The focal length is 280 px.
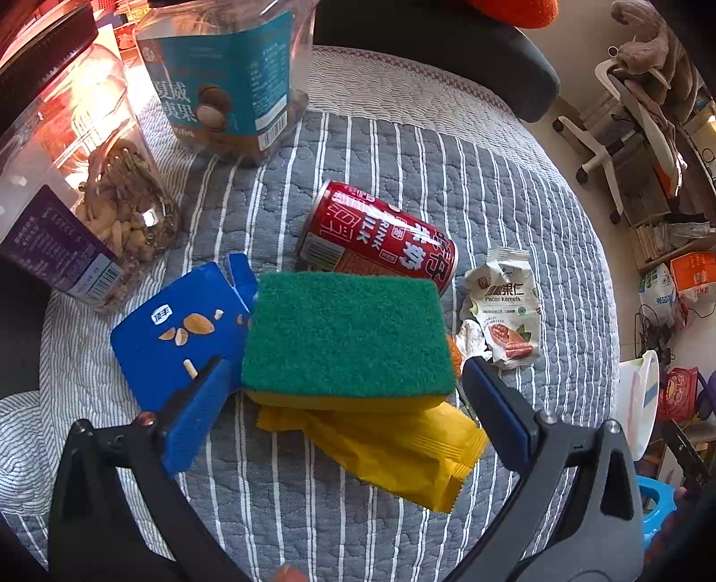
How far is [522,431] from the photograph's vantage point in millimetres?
61

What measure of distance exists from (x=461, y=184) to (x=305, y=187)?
0.14 meters

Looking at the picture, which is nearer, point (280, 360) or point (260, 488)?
point (280, 360)

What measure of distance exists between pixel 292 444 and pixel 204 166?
0.20m

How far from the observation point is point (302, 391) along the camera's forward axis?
9.8 cm

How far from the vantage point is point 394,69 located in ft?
0.82

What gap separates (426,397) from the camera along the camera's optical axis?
3.96 inches

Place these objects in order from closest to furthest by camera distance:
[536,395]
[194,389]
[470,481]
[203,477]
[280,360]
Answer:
[194,389] → [280,360] → [203,477] → [470,481] → [536,395]

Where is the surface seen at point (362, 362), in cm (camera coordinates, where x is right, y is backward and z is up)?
(0.6, -10.6, -3.1)

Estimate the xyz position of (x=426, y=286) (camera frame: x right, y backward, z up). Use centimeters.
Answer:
(3.8, -12.8, -0.1)

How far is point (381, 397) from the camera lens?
99 mm

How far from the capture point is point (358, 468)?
0.12 metres

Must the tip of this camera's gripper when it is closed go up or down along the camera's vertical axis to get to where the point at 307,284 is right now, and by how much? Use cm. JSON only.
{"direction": "up", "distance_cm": 3.5}

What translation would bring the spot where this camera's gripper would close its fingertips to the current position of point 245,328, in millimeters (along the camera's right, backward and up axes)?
(-53, -7, 11)

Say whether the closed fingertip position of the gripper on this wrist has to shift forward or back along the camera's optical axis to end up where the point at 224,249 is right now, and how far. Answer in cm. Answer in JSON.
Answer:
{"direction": "forward", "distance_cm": 3.5}

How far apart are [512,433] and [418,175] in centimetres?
19.8

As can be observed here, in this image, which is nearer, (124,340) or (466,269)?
(124,340)

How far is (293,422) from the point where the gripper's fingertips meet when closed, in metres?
0.05

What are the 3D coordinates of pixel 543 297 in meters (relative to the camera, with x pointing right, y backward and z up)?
(0.189, -0.216, -0.014)

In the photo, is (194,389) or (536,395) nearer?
(194,389)

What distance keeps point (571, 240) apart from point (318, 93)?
12.97 inches

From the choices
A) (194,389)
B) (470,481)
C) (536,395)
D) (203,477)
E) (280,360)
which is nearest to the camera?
(194,389)

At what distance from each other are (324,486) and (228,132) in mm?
235

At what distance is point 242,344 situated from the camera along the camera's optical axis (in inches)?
5.32

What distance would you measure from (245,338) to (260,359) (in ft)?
0.12

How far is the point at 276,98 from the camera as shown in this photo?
13.9 cm

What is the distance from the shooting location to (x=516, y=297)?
195 mm
